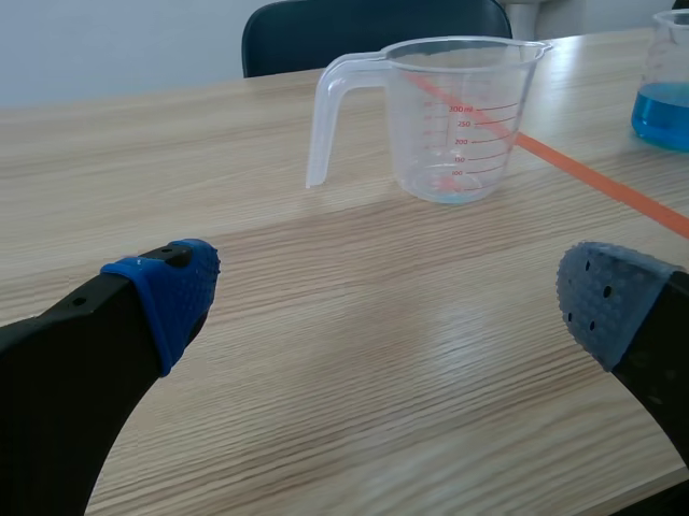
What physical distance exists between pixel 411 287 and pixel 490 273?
0.141ft

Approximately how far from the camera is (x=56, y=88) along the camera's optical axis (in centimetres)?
101.3

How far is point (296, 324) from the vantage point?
0.20 meters

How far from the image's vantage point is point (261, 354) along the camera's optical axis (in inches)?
7.20

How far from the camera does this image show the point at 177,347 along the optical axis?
0.10 meters

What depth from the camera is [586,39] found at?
0.72 m

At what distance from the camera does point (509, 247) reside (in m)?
0.24

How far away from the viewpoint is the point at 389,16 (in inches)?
26.14

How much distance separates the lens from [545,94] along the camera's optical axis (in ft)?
1.55

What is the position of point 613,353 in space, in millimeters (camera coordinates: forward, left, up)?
(90, -57, -19)

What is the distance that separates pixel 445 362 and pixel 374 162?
207mm

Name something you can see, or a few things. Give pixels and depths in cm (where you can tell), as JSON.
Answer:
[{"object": "empty beaker", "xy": [452, 119]}, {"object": "blue beaker", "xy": [661, 81]}, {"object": "dark chair", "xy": [373, 27], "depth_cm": 66.3}]

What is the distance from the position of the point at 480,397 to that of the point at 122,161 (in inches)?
13.78

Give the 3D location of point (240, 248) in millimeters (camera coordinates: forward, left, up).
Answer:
(249, 63, 10)

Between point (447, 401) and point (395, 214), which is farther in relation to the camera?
point (395, 214)

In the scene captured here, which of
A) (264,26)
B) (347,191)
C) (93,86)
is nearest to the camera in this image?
(347,191)

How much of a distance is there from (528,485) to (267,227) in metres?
0.20

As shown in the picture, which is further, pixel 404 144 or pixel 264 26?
pixel 264 26
